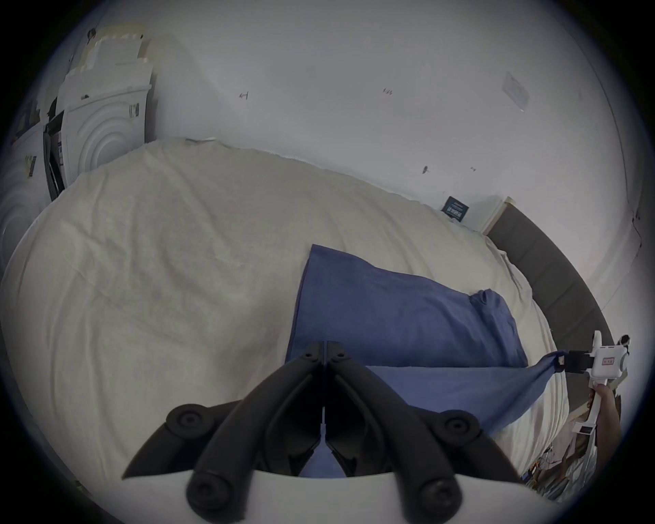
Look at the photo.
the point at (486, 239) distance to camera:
83.5 cm
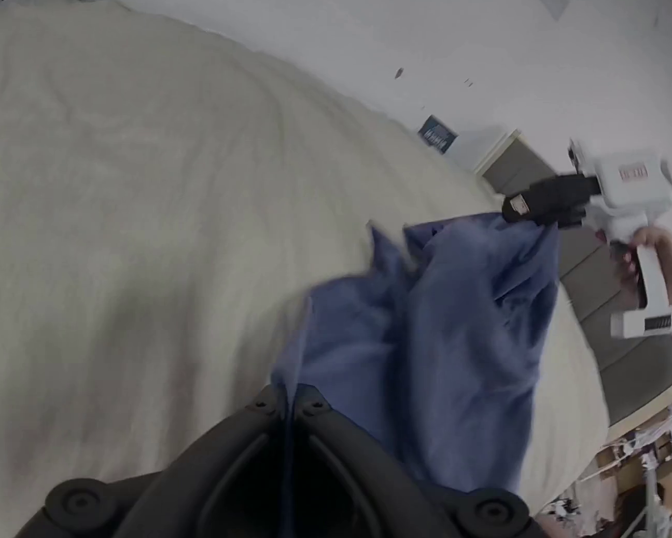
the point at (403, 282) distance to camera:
26.8 cm
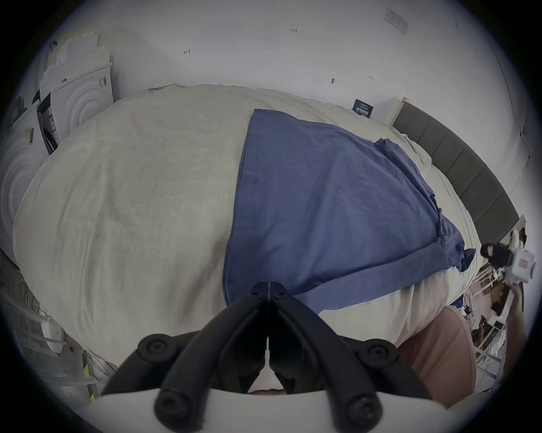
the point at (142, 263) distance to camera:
12.3 cm
